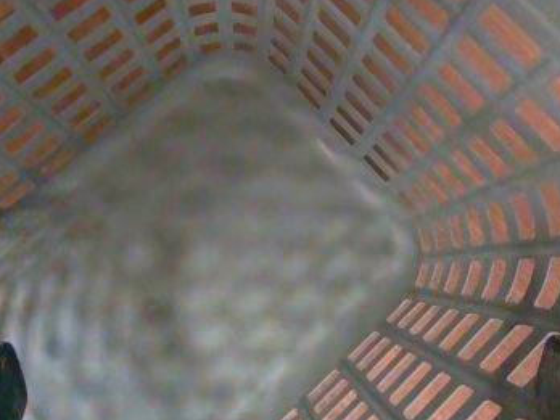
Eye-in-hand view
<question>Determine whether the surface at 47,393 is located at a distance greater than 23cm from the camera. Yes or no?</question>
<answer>Yes</answer>
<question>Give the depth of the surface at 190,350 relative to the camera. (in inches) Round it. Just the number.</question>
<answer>15</answer>
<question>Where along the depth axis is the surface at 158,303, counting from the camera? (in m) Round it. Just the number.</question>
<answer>0.38</answer>
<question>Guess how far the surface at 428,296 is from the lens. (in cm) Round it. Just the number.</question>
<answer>33</answer>
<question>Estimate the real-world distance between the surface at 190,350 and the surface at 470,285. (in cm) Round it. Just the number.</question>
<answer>20</answer>
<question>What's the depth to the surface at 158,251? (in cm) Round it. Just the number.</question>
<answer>38</answer>
